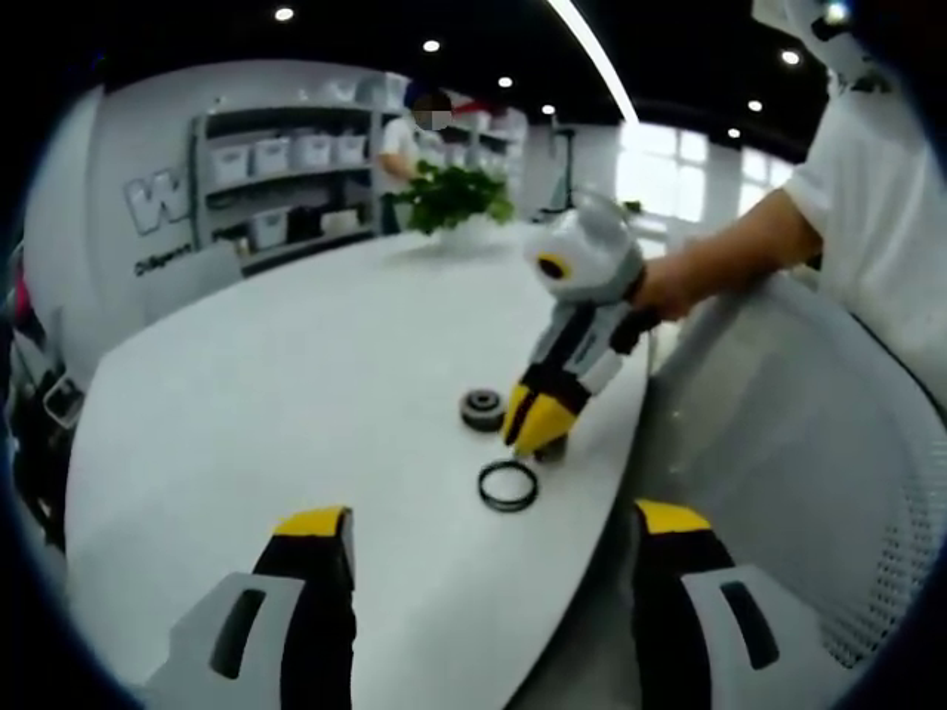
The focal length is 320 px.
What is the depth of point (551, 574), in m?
0.163
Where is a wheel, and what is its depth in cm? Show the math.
Location: (481, 408)
Edge pixels: (482, 389), (482, 431)
Size in the image = 431 − 389 = 42 px
Actual size ≈ 3.9 cm
Depth = focal length × actual size / size in the image = 320 × 3.9 / 42 = 29.7 cm
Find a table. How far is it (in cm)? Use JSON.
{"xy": [296, 385], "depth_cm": 33.2}
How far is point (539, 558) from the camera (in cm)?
17.4
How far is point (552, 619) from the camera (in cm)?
13.6
